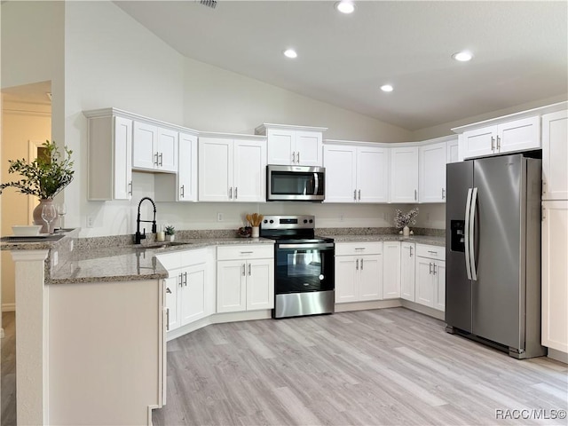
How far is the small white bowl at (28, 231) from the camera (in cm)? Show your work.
Opposite edges: (12, 230), (41, 229)
Physical size ~ 15.8 cm
Size in pixels = sqrt((41 - 12)**2 + (230 - 229)**2) = 29 px
Focal length ~ 390 px
Distance from the camera = focal length * physical size / size in pixels = 390 * 15.8 / 29 = 212.5 cm
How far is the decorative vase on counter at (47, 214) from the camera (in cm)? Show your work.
Opposite edges: (46, 198), (46, 234)
Physical size ~ 21.2 cm
Size in pixels = 234 - 198 = 36 px
Distance from the camera = focal length * physical size / size in pixels = 390 * 21.2 / 36 = 229.7 cm
